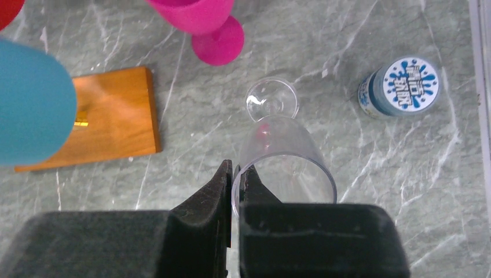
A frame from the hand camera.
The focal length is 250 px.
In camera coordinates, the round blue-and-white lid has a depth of 267 mm.
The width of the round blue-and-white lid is 59 mm.
